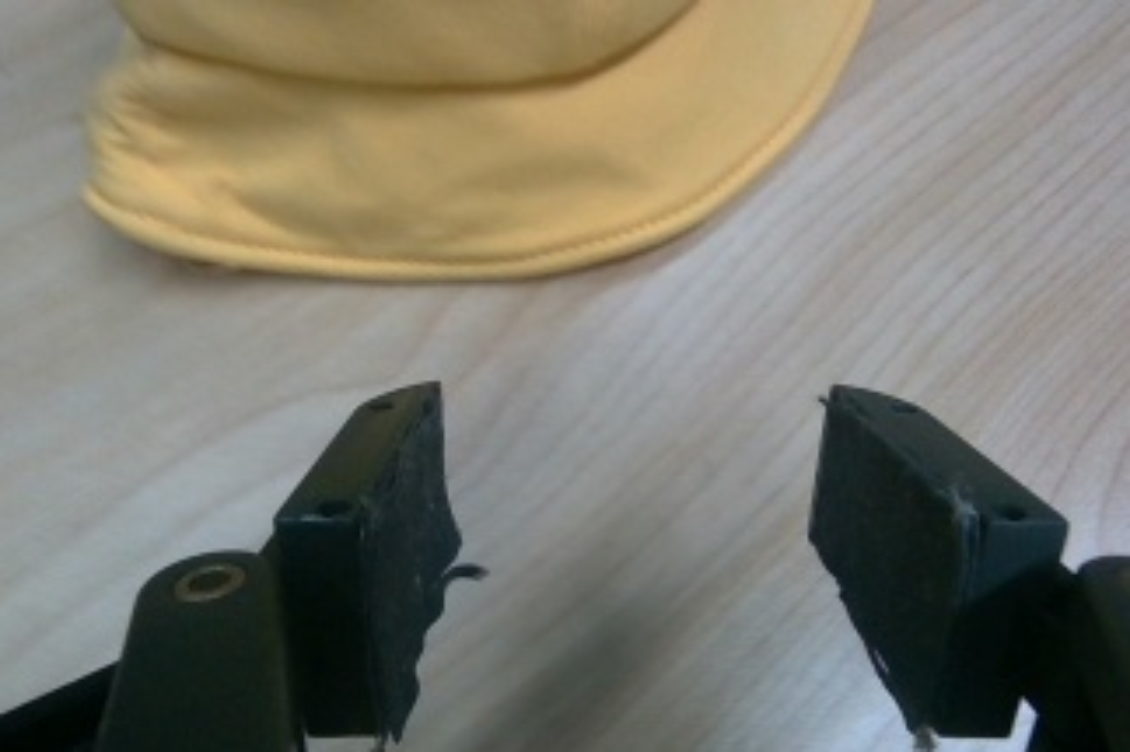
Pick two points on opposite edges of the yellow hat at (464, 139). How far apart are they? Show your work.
Physical size: about 14.9 cm
Opposite edges: (92, 139), (788, 139)
Size in pixels = 788 - 92 = 696 px
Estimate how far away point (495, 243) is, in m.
0.161
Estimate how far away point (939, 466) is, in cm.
8.0
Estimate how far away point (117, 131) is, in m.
0.149
